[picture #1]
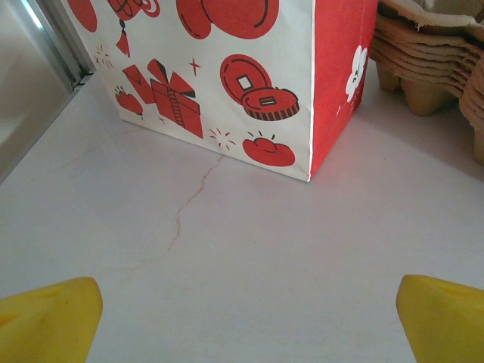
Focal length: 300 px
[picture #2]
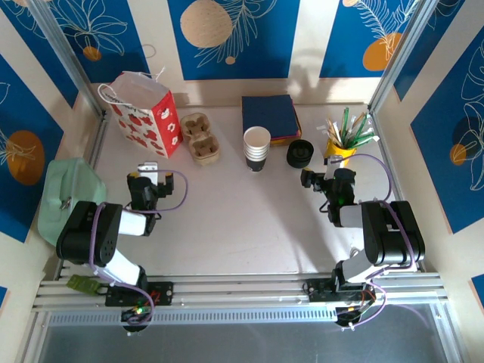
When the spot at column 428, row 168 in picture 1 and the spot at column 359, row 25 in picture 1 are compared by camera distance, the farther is the spot at column 428, row 168 in picture 1.
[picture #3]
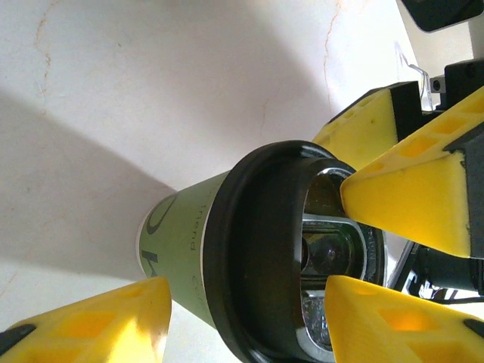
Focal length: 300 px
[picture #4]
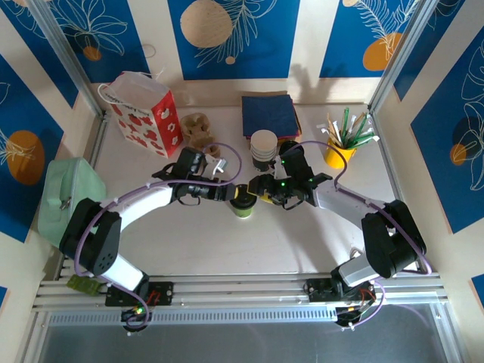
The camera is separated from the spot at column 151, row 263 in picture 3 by 15.3 centimeters.
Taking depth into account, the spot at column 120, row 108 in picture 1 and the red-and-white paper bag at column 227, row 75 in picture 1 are 15.7 centimeters apart.
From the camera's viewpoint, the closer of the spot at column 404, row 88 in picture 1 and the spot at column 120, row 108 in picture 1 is the spot at column 404, row 88 in picture 1.
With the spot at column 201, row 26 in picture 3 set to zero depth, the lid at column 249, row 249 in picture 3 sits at -14.1 centimeters.
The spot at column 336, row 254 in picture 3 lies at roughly 11.1 centimeters from the camera.
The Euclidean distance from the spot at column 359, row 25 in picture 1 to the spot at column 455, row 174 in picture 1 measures 11.6 centimeters.
